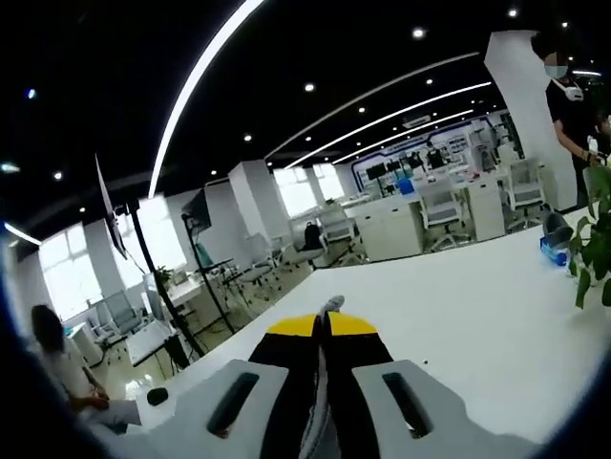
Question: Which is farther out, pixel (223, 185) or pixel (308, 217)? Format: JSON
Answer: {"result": "pixel (223, 185)"}

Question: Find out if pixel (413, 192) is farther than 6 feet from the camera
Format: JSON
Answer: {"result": true}

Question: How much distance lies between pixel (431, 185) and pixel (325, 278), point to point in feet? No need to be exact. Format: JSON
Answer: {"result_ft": 7}

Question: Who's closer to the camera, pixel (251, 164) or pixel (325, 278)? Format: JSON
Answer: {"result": "pixel (325, 278)"}

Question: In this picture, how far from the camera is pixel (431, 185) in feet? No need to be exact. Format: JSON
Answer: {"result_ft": 7}

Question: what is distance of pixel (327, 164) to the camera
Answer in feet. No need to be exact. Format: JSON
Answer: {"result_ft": 18}

